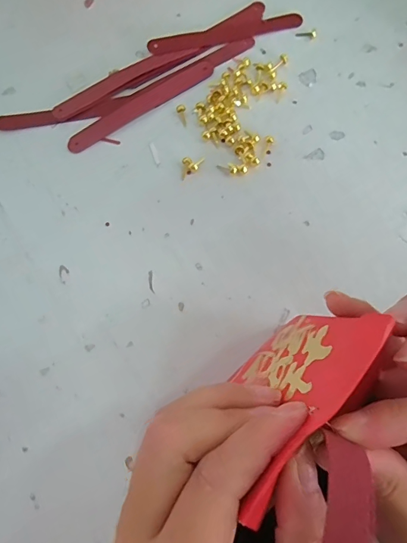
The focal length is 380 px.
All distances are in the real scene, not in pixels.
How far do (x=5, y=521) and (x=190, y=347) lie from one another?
0.143 meters

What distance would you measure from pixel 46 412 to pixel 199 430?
147 millimetres

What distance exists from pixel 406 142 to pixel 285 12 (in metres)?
0.154

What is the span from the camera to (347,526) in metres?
0.111

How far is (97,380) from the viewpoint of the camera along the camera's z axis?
0.791 ft

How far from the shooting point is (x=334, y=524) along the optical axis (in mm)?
111

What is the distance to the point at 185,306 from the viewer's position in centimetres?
25.5

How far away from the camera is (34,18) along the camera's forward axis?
34.2 cm

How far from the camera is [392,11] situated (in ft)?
1.059

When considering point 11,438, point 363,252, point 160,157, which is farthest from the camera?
point 160,157

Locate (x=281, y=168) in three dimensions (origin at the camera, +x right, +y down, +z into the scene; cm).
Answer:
(5.7, -7.6, 28.2)

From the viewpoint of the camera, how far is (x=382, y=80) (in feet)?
0.991

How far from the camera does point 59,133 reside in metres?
0.301

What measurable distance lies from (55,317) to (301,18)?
31.3cm

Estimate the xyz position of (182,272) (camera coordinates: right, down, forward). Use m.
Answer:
(-0.014, 0.001, 0.262)

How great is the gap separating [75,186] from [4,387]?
0.481ft

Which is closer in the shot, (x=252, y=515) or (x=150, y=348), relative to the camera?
(x=252, y=515)

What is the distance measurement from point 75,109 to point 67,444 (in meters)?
0.246

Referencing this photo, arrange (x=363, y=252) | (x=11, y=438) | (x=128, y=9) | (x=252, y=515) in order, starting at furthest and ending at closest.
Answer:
(x=128, y=9)
(x=363, y=252)
(x=11, y=438)
(x=252, y=515)

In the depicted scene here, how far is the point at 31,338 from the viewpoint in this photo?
253 millimetres

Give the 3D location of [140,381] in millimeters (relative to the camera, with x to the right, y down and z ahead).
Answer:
(-39, 69, 241)
